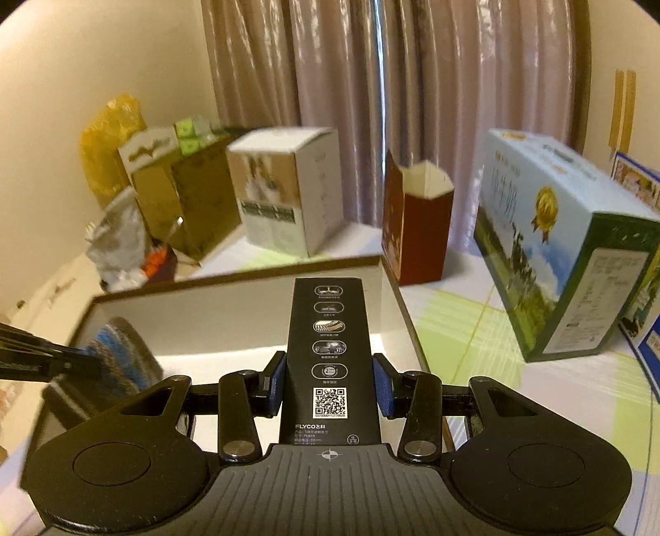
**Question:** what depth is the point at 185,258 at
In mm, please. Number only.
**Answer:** 1052

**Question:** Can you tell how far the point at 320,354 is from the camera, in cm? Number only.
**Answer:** 12.1

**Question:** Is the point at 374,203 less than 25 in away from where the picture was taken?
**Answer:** no

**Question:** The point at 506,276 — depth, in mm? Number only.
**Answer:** 371

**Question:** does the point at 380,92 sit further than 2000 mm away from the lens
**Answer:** no

